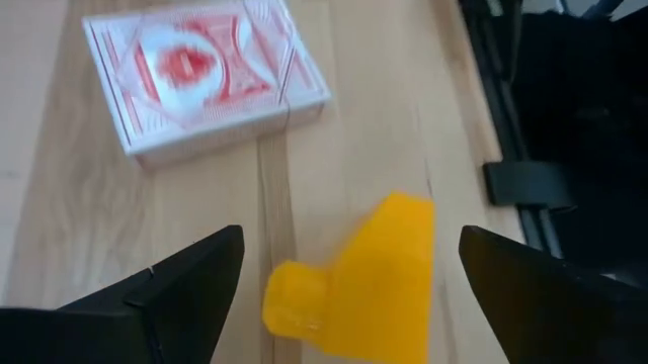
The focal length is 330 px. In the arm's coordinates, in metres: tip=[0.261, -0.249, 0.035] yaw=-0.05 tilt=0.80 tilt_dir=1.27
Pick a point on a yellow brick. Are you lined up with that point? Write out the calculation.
Yellow brick: pixel (363, 283)
Where the gripper would land if lowered vertically: (345, 250)
Offset right in the image ≈ 0.007 m
Offset up in the image ≈ -0.012 m
Image right, in the arm's axes = (cos(yaw), sin(yaw)) = (cos(-0.05), sin(-0.05)) = (0.999, -0.050)
Image up, in the arm's axes = (-sin(yaw), cos(yaw)) = (0.050, 0.999)
Move = offset right × image right + offset up × image up = 0.007 × (0.999, -0.050) + (-0.012) × (0.050, 0.999) = (0.006, -0.012) m
New position = tip + move = (0.261, -0.249) + (0.006, -0.012) = (0.267, -0.261) m
Length of the move = √(0.006² + (-0.012)²) = 0.013 m
Lined up (within 0.02 m)? 0.013 < 0.02, so yes
